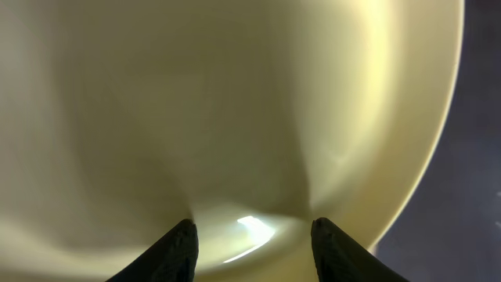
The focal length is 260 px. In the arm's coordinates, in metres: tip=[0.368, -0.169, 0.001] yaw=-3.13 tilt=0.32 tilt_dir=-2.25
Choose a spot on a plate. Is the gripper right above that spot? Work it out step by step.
Plate: pixel (234, 102)
Going straight down, the gripper lands at: (247, 224)
Error right in the picture ~ -0.005 m
Error up in the picture ~ 0.048 m
Picture right, in the arm's axes = (cos(yaw), sin(yaw)) = (cos(-3.13), sin(-3.13)) = (-1.000, -0.012)
Picture up, in the arm's axes = (-sin(yaw), cos(yaw)) = (0.012, -1.000)
Move = error right * picture right + error up * picture up = -0.005 * (-1.000, -0.012) + 0.048 * (0.012, -1.000) = (0.006, -0.048) m
Goal = tip + move = (0.368, -0.169) + (0.006, -0.048) = (0.374, -0.217) m
Distance to move = sqrt(0.006**2 + (-0.048)**2) = 0.048 m
Lined up (within 0.02 m)? 0.048 >= 0.02, so no
